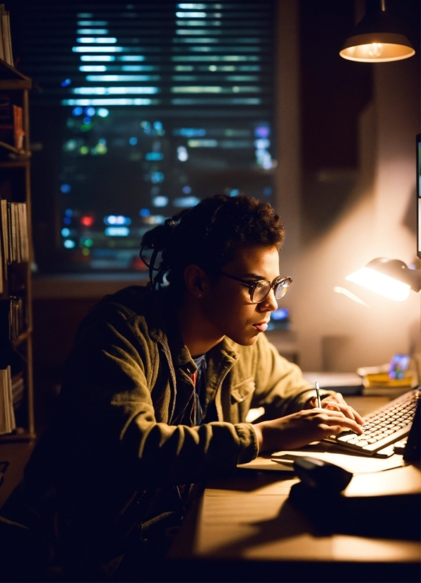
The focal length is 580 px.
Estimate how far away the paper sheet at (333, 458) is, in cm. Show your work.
Endpoints: (272, 460), (404, 463)
Actual size ≈ 30.1 cm
Size in the image = √((404 - 272)² + (463 - 460)²) = 132 px
Depth = focal length × actual size / size in the image = 580 × 30.1 / 132 = 132.3 cm
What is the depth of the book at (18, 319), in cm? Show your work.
Endpoints: (13, 296), (15, 340)
Actual size ≈ 16.8 cm
Size in the image = √((15 - 13)² + (340 - 296)²) = 44 px
Depth = focal length × actual size / size in the image = 580 × 16.8 / 44 = 221.5 cm
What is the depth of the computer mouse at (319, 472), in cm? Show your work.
Endpoints: (293, 464), (349, 483)
Actual size ≈ 11.2 cm
Size in the image = √((349 - 293)² + (483 - 464)²) = 59 px
Depth = focal length × actual size / size in the image = 580 × 11.2 / 59 = 110.1 cm
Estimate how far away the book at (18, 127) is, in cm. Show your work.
Endpoints: (17, 105), (19, 149)
Actual size ≈ 17.1 cm
Size in the image = √((19 - 17)² + (149 - 105)²) = 44 px
Depth = focal length × actual size / size in the image = 580 × 17.1 / 44 = 225.4 cm
